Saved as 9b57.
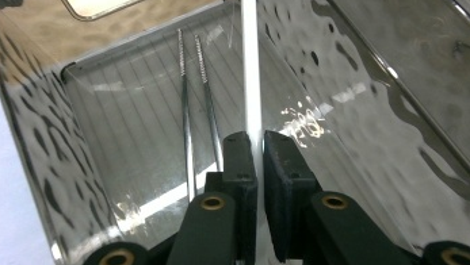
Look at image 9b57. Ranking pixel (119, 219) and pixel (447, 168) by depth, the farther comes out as pixel (119, 219).
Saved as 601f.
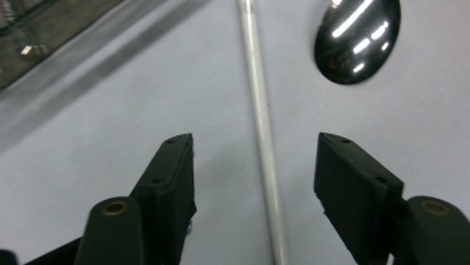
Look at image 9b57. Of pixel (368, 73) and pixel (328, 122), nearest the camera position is pixel (368, 73).
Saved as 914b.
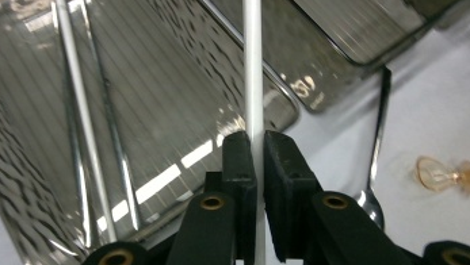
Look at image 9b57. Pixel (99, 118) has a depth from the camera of 19.8 centimeters.
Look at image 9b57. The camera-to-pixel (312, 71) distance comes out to 18.7 centimeters.
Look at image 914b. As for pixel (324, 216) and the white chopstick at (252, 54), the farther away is the white chopstick at (252, 54).
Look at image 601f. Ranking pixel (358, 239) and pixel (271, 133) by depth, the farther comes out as pixel (271, 133).
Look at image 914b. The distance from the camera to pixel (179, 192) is 21.6 centimeters.
